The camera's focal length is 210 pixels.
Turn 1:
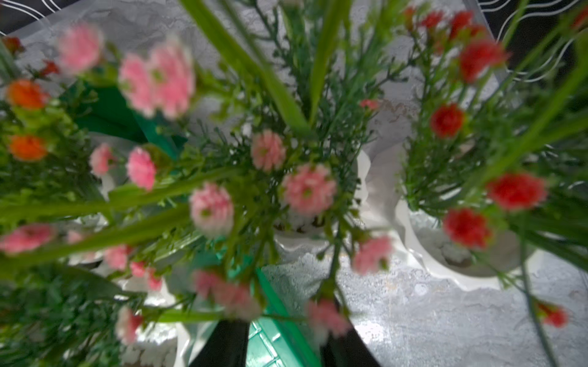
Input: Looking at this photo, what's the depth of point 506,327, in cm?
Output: I'd estimate 17.9 centimetres.
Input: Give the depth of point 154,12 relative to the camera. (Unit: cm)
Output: Somewhere near 22.0 centimetres.
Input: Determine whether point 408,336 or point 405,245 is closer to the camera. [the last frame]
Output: Point 405,245 is nearer the lens.
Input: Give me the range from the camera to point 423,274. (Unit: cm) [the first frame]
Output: That's 18.5 centimetres.
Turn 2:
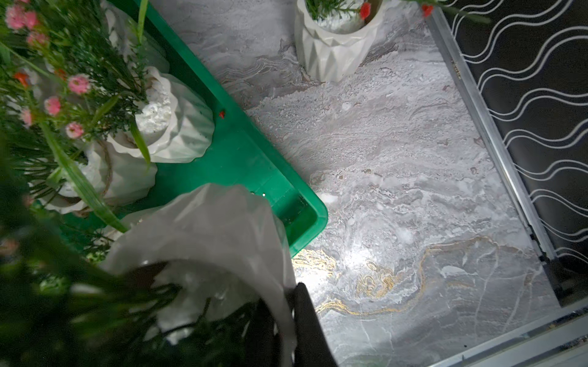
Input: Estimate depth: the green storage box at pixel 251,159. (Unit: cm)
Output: The depth is 27.0 centimetres.
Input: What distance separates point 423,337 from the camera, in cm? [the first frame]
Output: It's about 18.3 centimetres away.
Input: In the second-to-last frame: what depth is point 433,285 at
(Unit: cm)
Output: I'd say 18.4 centimetres.
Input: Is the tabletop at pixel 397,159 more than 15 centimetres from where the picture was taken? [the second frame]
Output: yes
